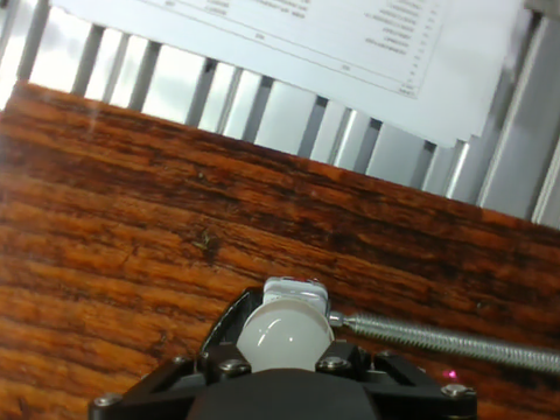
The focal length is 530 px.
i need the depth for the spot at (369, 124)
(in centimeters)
Approx. 35.5 cm
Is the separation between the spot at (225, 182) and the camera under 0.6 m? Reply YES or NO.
YES
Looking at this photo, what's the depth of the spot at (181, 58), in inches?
Approx. 14.1 in
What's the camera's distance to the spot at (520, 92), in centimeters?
Approx. 35.0 cm
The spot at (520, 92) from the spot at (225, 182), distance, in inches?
Approx. 8.2 in
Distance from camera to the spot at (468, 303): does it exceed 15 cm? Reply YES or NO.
YES
